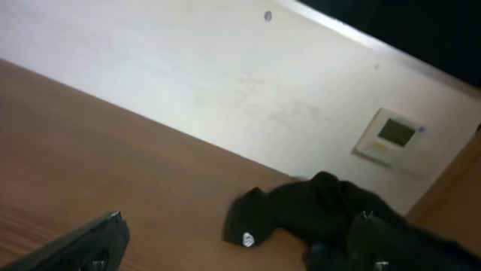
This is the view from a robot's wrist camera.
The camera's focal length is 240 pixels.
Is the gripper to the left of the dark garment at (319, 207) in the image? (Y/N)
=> Y.
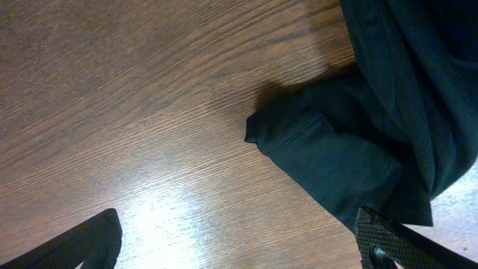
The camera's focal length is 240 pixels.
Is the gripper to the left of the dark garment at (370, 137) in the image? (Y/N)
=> Y.
